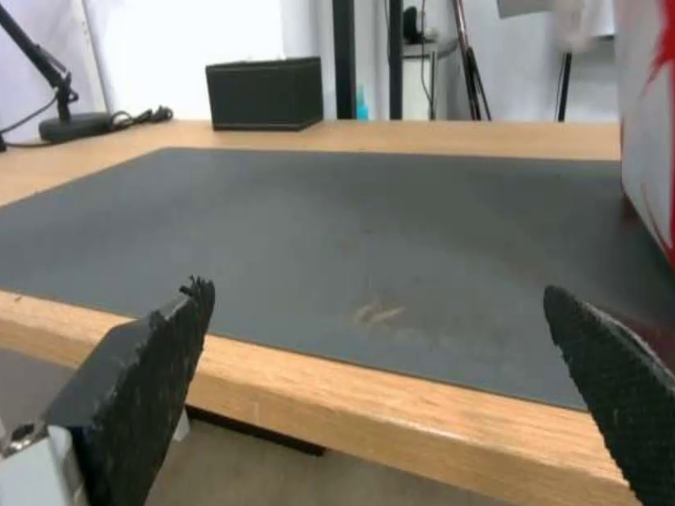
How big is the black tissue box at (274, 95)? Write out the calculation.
True size: about 22.4 cm
Edge pixels: (209, 100), (321, 92)
Size in the image = sqrt((321 - 209)^2 + (100 - 92)^2) = 112 px
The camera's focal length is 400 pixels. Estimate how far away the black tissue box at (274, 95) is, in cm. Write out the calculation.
Distance = focal length * true size / size in the image = 400 * 22.4 / 112 = 80.0 cm
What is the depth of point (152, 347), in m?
0.09
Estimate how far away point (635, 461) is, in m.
0.09
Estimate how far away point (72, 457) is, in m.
0.07
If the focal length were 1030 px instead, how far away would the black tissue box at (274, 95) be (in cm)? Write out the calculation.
Distance = focal length * true size / size in the image = 1030 * 22.4 / 112 = 206.0 cm
